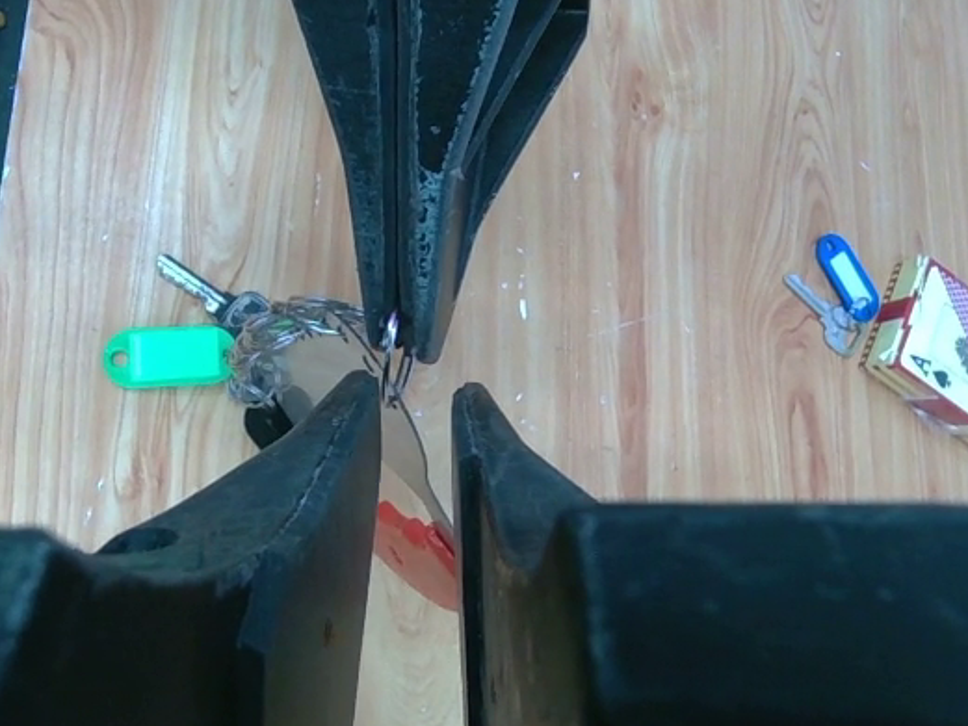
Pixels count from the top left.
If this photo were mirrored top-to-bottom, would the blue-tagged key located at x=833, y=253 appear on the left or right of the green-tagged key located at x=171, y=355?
Right
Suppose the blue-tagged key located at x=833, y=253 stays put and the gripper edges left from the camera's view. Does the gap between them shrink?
No
